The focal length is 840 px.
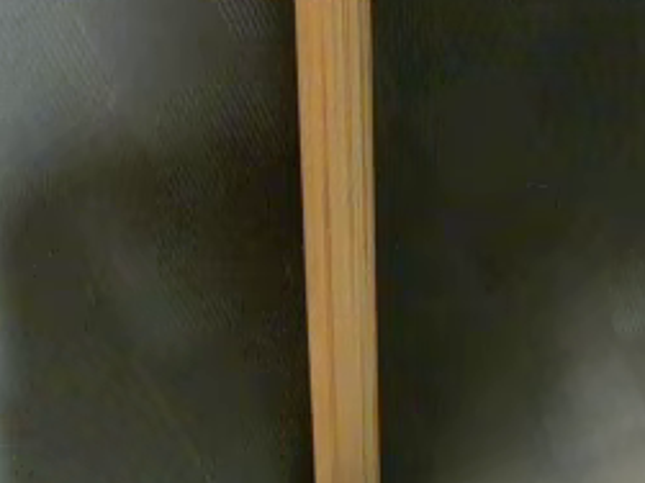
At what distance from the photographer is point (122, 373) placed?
0.09 metres

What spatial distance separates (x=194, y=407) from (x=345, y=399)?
0.66 inches

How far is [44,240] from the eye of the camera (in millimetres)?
85

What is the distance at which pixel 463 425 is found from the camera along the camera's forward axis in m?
0.10

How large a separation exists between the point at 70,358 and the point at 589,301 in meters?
0.06

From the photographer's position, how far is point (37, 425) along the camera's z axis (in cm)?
8.9

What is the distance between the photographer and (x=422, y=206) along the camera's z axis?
0.294ft

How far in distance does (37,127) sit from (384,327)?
4.1 cm

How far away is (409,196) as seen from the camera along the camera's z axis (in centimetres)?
8.9

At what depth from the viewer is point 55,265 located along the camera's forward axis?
0.280ft

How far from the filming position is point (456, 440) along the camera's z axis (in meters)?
0.10

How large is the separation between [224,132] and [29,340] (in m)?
0.03

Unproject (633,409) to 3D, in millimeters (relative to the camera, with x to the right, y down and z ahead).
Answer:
(38, 21, 100)

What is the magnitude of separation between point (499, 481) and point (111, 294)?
51mm

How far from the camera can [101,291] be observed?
87 millimetres

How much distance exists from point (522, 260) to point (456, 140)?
1.6 cm

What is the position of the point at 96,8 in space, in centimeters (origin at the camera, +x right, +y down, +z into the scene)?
(-2.1, -2.2, 8.0)

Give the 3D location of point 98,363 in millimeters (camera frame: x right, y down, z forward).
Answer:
(-24, 13, 88)
